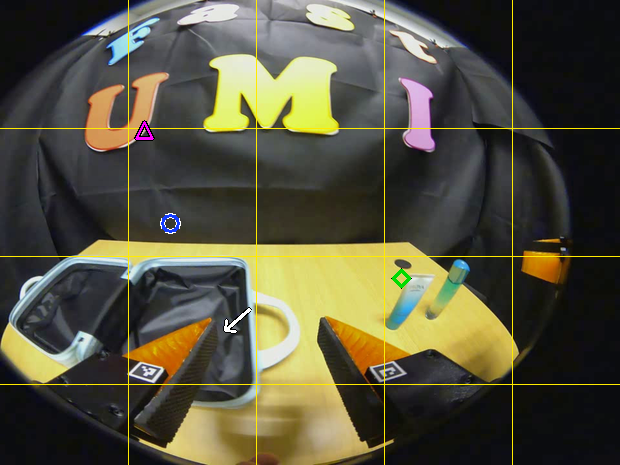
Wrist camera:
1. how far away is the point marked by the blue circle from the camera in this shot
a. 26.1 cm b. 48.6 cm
b
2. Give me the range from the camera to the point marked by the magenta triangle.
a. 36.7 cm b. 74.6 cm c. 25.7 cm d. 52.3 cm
a
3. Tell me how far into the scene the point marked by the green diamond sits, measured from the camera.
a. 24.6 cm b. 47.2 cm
b
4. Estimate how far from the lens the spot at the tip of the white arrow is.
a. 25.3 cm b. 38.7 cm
a
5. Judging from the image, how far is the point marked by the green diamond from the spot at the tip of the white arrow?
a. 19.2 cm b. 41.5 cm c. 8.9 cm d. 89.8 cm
b
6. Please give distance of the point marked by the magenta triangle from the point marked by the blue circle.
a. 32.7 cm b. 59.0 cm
a
